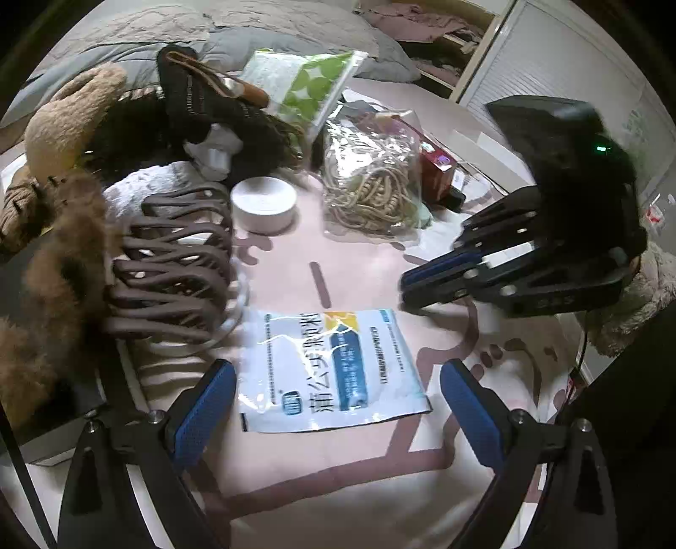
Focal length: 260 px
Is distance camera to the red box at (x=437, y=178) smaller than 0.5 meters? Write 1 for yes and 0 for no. 1
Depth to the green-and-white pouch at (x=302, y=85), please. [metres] 0.184
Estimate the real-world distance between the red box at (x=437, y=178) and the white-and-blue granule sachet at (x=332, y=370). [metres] 0.202
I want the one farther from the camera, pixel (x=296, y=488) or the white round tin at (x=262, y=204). white round tin at (x=262, y=204)
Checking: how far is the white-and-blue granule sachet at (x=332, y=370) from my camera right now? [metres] 0.128
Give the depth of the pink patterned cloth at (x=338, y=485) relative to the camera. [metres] 0.099
